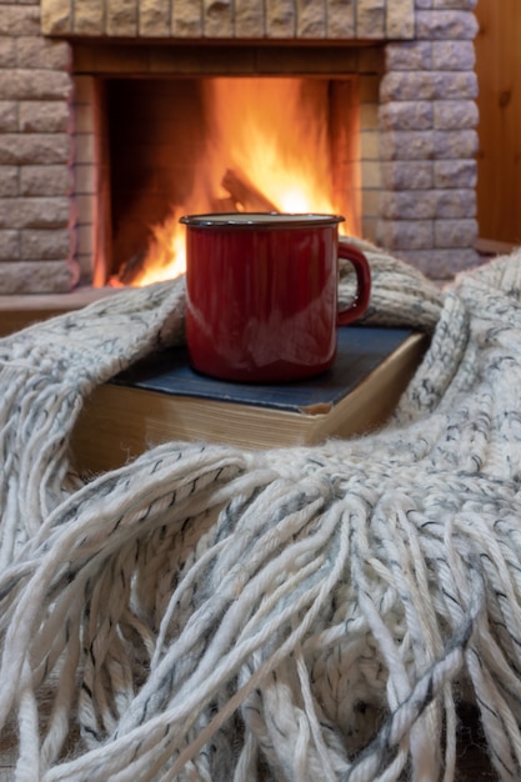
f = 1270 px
Query: How wide is the red enamel mug from the gripper's point of view in cm? A rough figure will do.
Result: 10 cm
Query: So how far away from us is the book in this picture in cm? A rough figure will do.
Result: 66 cm
Query: Find the depth of the red enamel mug. (in cm) A rough figure will do.
Result: 68 cm
Query: At what distance from the camera does the blue book cover appear in cm? A rough figure will do.
Result: 67 cm
